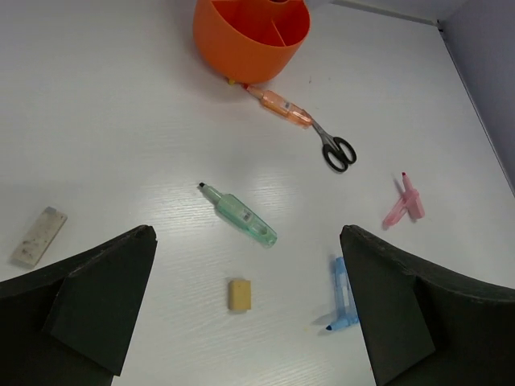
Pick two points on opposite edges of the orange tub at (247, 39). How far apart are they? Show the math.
Real size ≈ 14.4 cm
Edge pixels: (195, 41), (302, 41)
Size in pixels = 302 - 195 = 107 px
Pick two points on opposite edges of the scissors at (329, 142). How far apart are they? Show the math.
Real size ≈ 9.0 cm
Edge pixels: (313, 120), (348, 166)
Size in pixels = √((348 - 313)² + (166 - 120)²) = 58 px
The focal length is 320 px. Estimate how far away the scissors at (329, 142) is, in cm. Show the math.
Distance = focal length · real size / size in pixels = 320 · 9.0 / 58 = 49.7 cm
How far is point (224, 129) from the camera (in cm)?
42.2
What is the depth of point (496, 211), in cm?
62.5
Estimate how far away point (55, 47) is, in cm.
36.3
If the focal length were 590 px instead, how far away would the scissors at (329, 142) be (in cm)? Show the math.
Distance = focal length · real size / size in pixels = 590 · 9.0 / 58 = 91.6 cm
